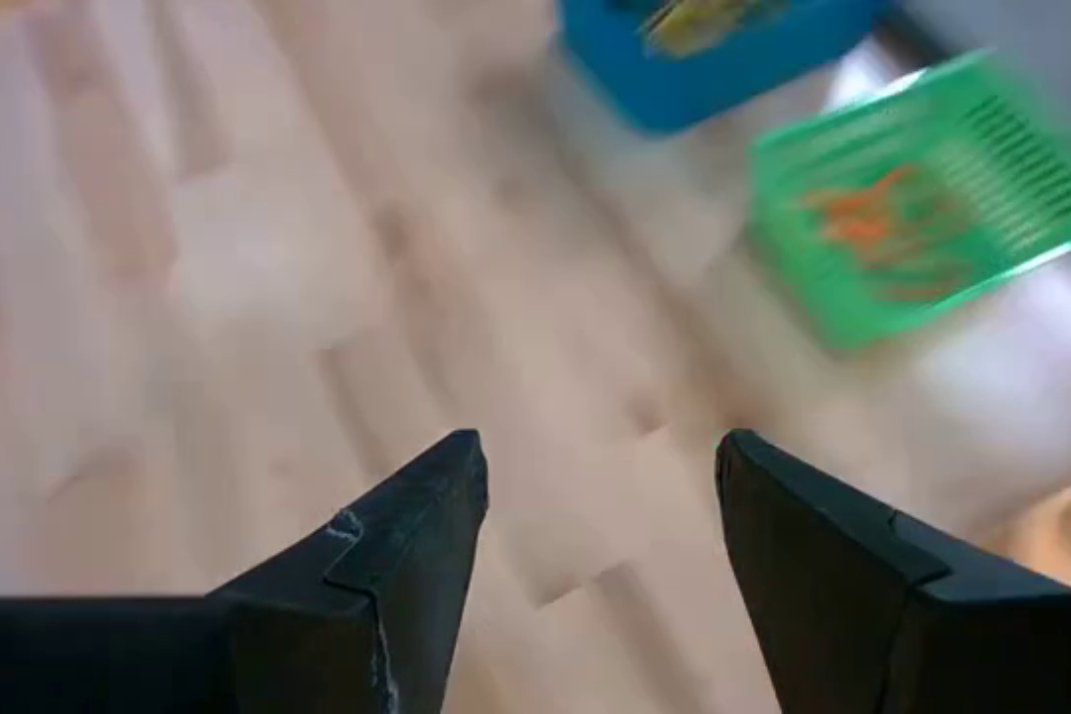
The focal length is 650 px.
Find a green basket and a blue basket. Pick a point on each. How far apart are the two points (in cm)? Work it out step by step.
Green basket: pixel (931, 191), depth ≈ 35.4 cm
Blue basket: pixel (669, 92), depth ≈ 33.8 cm
Difference in the image plane ≈ 15.6 cm
Depth difference = 35.4 - 33.8 = 1.6 cm
Distance = √(difference in the image plane² + depth difference²) = √(15.6² + 1.6²) = 15.7 cm
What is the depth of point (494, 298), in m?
0.328
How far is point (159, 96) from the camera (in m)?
0.374
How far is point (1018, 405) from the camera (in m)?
0.312
